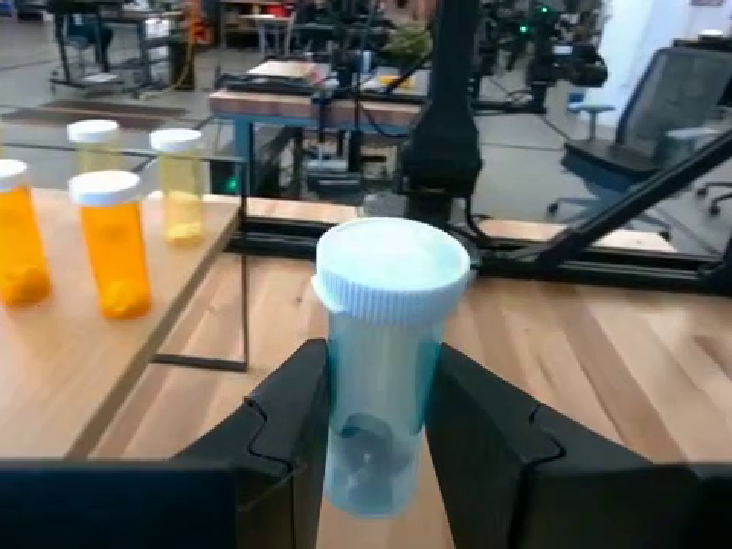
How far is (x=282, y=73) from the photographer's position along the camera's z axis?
172.1cm

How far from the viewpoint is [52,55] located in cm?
540.7

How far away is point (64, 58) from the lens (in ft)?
16.490

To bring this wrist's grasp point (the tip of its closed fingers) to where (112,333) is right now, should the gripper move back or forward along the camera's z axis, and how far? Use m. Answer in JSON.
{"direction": "forward", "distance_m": 0.095}

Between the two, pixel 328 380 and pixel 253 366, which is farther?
pixel 253 366

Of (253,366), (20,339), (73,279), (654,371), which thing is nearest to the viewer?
(20,339)

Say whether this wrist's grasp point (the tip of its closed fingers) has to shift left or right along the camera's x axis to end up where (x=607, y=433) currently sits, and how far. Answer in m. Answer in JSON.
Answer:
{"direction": "right", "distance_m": 0.179}

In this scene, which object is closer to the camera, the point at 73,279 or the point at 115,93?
the point at 73,279

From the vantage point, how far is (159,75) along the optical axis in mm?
5370

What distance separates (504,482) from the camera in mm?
68

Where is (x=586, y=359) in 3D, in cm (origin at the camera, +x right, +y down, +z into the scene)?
(20.2, 7.8, 46.5)

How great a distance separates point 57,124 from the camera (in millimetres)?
3812

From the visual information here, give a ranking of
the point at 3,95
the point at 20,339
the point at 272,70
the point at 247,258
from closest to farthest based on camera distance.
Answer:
the point at 20,339 → the point at 247,258 → the point at 272,70 → the point at 3,95

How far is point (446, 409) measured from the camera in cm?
8.8

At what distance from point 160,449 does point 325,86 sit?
144.4cm

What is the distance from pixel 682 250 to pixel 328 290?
69.3 cm

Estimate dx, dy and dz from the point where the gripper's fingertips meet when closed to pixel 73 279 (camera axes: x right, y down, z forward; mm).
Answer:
(-150, -17, 128)

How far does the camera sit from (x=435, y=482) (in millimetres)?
328

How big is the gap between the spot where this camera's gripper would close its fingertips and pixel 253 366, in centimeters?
32.5

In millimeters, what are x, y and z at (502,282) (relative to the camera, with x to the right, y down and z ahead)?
(157, 10, 581)

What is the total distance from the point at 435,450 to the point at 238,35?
21.144ft

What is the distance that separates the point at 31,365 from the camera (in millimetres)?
183

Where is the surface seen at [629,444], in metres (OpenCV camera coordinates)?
(0.195, 0.127, 0.375)

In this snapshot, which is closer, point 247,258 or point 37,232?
point 37,232

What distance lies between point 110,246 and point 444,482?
170 millimetres

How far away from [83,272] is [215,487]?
9.89 inches

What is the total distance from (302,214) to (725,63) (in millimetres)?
3001
